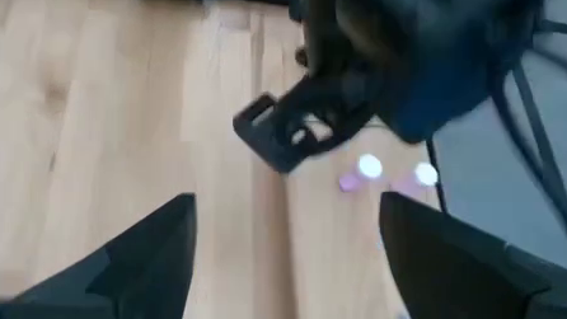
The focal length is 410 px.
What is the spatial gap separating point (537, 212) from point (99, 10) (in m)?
1.88

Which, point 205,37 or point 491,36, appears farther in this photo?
point 205,37

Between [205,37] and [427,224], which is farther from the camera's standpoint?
[205,37]

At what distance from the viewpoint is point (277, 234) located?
50.8cm

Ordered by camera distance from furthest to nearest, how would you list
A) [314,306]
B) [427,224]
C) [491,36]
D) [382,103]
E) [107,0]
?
[107,0]
[314,306]
[382,103]
[491,36]
[427,224]

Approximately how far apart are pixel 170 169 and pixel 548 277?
46.5 centimetres

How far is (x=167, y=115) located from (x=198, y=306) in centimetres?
23.9

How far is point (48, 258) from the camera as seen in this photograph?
42.0cm

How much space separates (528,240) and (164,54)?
1718 millimetres

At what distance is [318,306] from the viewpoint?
44.5cm

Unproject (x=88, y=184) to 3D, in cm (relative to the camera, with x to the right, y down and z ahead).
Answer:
(-22.8, 3.0, 45.9)

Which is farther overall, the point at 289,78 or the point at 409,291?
the point at 289,78

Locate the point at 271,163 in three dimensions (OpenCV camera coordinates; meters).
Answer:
(-0.009, 0.002, 0.268)

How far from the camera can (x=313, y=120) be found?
294mm

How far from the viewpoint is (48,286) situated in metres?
0.06

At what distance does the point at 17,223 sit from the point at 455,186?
5.423ft

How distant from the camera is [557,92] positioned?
2158 millimetres

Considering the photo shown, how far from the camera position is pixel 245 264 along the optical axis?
1.583 ft

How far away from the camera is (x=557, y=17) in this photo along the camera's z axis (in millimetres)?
2393

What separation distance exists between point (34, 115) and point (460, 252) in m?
0.52

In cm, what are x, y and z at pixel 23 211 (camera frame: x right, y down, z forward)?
(-28.7, 5.8, 42.8)

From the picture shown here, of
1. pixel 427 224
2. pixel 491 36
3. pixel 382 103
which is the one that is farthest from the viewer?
pixel 382 103

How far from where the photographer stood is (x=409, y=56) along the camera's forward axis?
15.4cm
